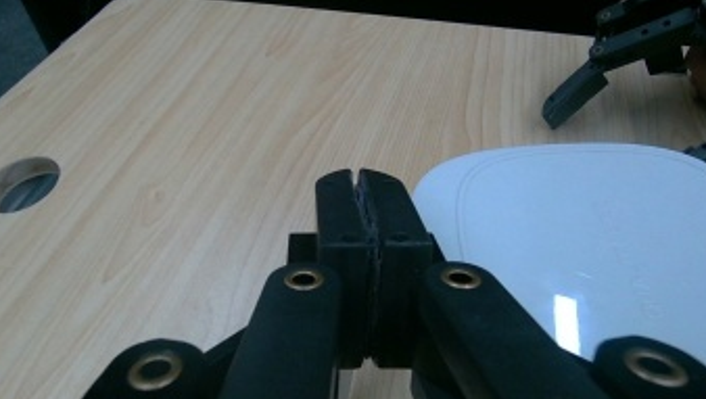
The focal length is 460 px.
Along the camera's viewing axis, the spot at pixel 184,218 is 26cm out.
The z-distance from the camera to the spot at pixel 450,362 is 7cm.
The distance from the camera to the spot at pixel 425,34 is 38cm.
